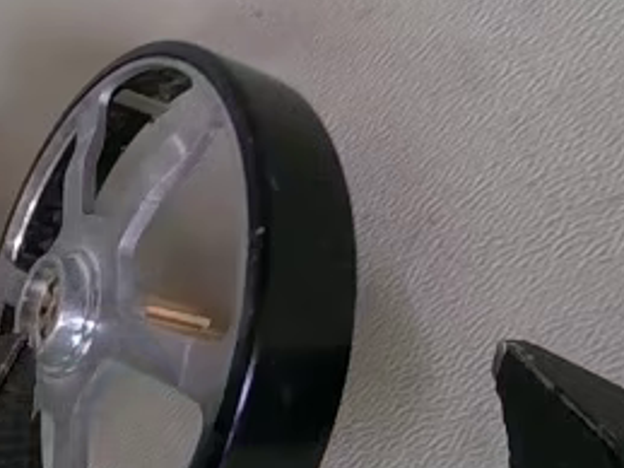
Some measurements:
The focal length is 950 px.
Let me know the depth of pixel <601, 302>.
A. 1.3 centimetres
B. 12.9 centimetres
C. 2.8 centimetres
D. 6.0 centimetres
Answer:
B
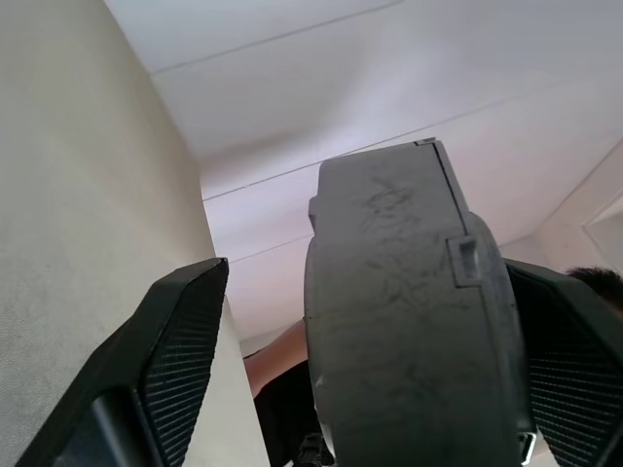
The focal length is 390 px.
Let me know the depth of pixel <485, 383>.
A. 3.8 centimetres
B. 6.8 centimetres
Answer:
B
